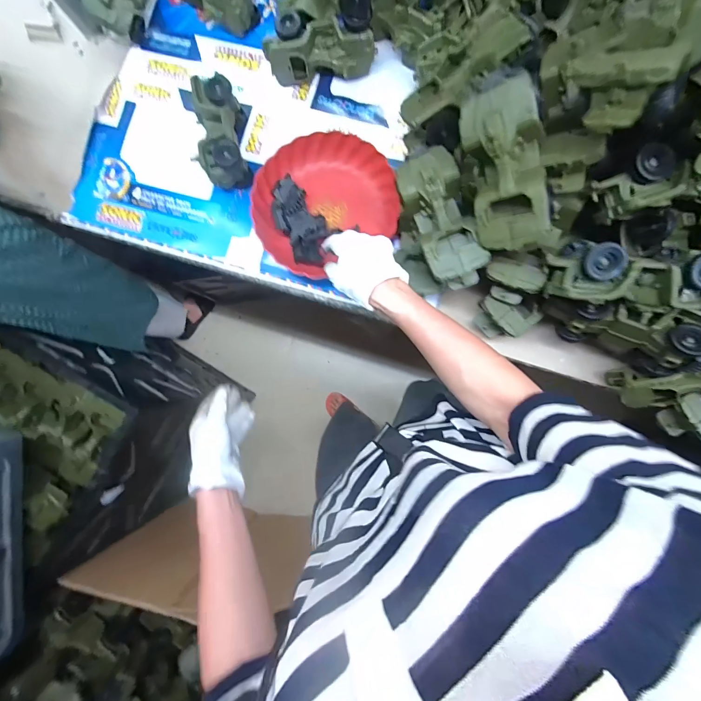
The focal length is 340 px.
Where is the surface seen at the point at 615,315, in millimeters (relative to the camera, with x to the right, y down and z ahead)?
(357, -47, 462)

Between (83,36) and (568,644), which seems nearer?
(568,644)

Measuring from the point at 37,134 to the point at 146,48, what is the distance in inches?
10.69

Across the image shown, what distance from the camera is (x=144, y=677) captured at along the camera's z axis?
2.601 feet

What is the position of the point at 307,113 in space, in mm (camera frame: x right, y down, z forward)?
(-80, -433, 628)

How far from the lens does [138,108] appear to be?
0.647 meters

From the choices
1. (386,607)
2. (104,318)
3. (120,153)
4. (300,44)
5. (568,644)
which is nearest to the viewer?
(568,644)

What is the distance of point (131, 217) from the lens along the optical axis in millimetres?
640

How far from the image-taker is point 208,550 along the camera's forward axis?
1.263 feet

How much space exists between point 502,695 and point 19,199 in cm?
95.7

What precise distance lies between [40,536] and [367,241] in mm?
804

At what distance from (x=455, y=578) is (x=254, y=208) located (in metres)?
0.576

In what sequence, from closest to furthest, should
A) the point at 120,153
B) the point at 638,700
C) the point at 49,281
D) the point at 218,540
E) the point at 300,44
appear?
the point at 638,700 < the point at 218,540 < the point at 300,44 < the point at 120,153 < the point at 49,281

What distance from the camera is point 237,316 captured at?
4.391 ft

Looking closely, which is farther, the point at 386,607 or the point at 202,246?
the point at 202,246

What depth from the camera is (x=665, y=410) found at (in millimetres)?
518

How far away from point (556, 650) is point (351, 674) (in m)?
0.105

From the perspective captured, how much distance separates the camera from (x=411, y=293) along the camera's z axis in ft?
1.368

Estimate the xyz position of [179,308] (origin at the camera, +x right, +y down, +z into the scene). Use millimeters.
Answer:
(-601, -148, 1208)

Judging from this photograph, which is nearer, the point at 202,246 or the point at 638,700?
the point at 638,700

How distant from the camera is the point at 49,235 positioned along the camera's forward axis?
702mm

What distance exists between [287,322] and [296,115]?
2.558 feet

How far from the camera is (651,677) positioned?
5.06 inches
